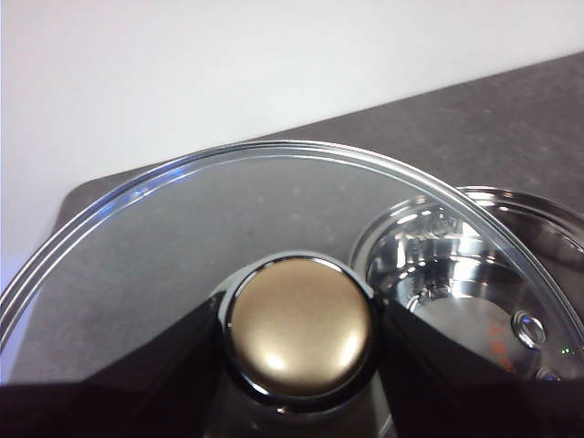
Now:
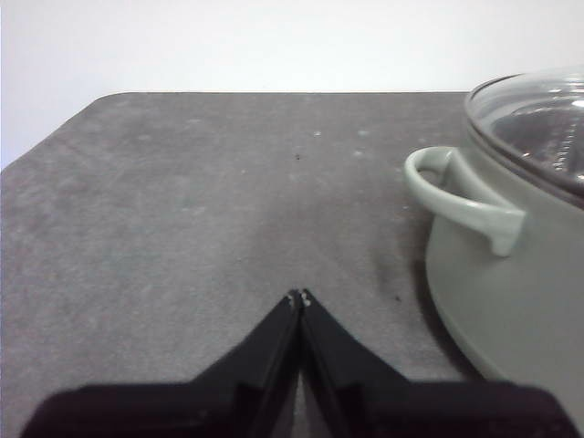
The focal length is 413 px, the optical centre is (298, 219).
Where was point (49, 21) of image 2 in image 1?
[4, 152]
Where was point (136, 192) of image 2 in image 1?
[140, 309]
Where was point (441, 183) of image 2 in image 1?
hidden
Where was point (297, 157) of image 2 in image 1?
[250, 234]
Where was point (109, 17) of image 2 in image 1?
[55, 135]
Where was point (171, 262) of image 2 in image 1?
hidden
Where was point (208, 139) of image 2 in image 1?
[176, 231]
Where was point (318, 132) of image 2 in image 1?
[261, 199]
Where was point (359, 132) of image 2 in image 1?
[293, 190]
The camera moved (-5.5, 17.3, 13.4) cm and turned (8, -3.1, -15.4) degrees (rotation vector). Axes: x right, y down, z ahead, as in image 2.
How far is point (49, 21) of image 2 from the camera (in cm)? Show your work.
Match in image 1: (4, 152)
Lens distortion: small
Corrected for the turn = (4, 152) rotated by (-8, 3.1, 15.4) degrees = (62, 143)
Shift in y = 143 - 21 = 122 px
Pixels from centre = 143 - 219 = -76 px
Depth = (focal length × move down - pixels from centre × move ahead) / shift = (413 × 17.3 - (-76) × 13.4) / 122 = (7144.9 - (-1018.4)) / 122 = 8163.3 / 122 = 66.9 cm
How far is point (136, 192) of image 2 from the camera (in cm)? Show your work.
Match in image 1: (140, 309)
Lens distortion: small
Corrected for the turn = (140, 309) rotated by (-8, 3.1, 15.4) degrees = (134, 325)
Shift in y = 325 - 192 = 133 px
Pixels from centre = 325 - 219 = 106 px
Depth = (focal length × move down - pixels from centre × move ahead) / shift = (413 × 17.3 - 106 × 13.4) / 133 = (7144.9 - 1420.4) / 133 = 5724.5 / 133 = 43.0 cm
